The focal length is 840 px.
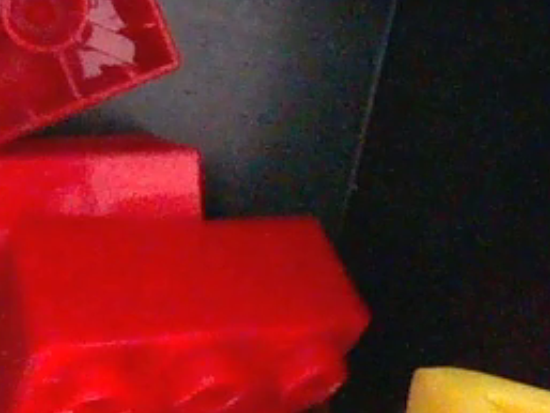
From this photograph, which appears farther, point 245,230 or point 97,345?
point 245,230

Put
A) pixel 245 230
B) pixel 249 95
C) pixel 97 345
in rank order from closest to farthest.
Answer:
pixel 97 345 < pixel 245 230 < pixel 249 95

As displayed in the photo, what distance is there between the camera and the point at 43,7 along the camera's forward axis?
11.7 cm

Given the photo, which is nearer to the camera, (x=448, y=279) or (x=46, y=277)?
(x=46, y=277)

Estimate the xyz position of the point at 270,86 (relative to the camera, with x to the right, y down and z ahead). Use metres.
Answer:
(-0.001, -0.022, 0.154)

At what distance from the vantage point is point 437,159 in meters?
0.143

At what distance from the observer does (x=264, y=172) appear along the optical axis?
0.514ft

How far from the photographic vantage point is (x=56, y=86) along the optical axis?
0.392ft

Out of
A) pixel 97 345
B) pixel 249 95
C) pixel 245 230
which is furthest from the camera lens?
pixel 249 95

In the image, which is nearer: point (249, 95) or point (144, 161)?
point (144, 161)

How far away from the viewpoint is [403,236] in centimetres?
14.8

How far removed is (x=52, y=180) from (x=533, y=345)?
68mm

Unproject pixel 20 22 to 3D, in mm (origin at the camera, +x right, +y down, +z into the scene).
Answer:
(-36, -26, 116)

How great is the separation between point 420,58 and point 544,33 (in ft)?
0.104

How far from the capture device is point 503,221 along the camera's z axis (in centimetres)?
12.5

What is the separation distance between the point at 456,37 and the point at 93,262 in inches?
2.80

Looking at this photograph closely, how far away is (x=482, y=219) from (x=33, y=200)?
0.066 m

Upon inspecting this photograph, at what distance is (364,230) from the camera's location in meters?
0.160

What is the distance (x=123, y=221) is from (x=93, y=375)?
0.082 feet

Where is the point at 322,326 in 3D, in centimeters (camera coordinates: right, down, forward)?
(0.6, 1.6, 11.9)

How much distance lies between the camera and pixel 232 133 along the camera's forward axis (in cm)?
15.4

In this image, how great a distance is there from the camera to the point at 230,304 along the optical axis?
0.117 m
